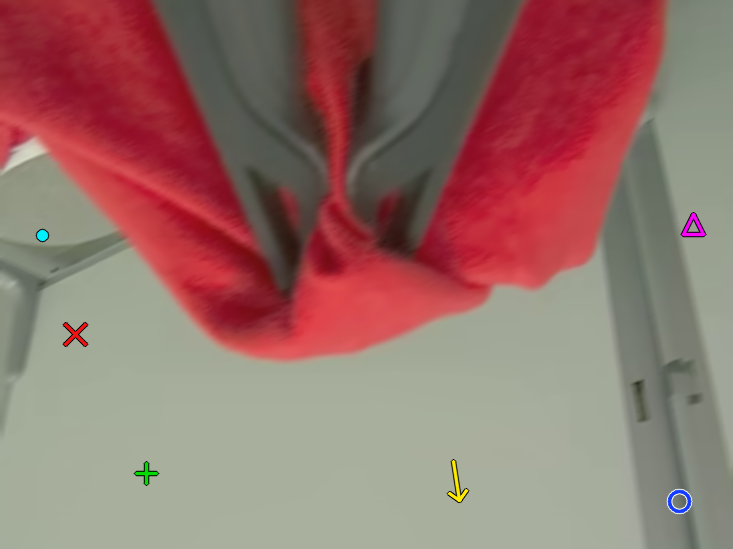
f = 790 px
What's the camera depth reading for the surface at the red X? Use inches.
45.2
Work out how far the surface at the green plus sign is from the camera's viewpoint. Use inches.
36.4
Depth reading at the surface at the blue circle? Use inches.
21.7
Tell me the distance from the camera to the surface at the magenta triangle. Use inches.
24.5
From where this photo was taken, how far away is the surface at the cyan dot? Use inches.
24.8
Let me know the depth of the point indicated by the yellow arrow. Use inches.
26.0
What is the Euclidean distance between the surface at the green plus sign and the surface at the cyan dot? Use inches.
15.8
